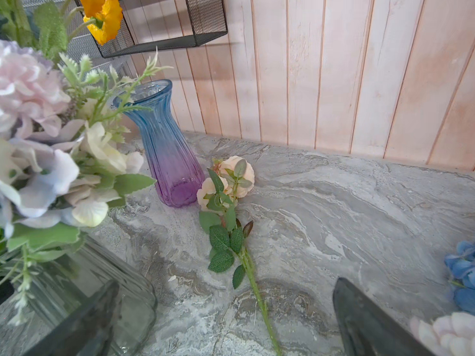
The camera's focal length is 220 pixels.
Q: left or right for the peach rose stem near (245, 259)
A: right
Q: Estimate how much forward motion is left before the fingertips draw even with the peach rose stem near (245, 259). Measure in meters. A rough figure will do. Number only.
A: 0.17
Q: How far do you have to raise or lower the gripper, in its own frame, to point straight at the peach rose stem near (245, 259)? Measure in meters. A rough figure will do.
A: down: 0.17
